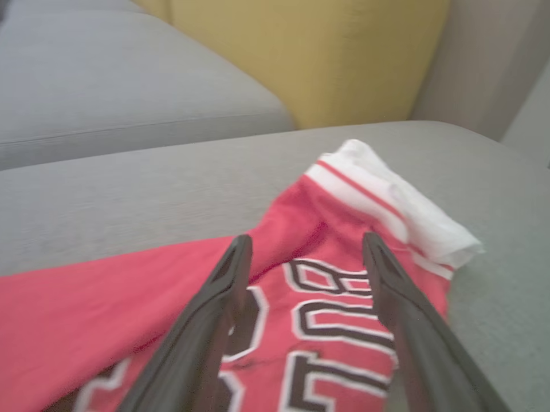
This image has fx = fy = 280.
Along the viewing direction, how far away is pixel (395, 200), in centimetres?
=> 16.8 cm
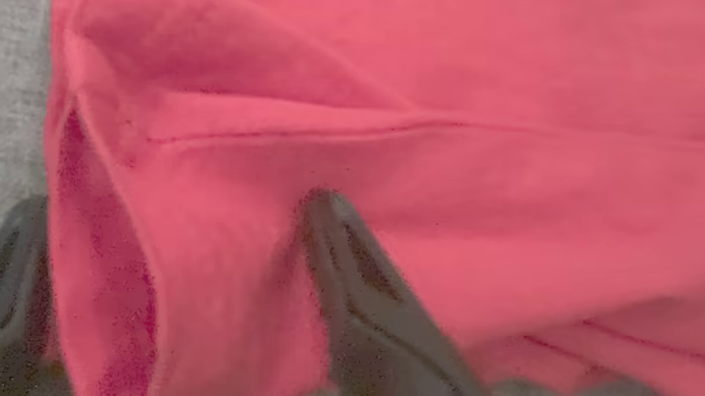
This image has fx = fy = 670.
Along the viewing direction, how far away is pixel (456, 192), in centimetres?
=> 12.1 cm
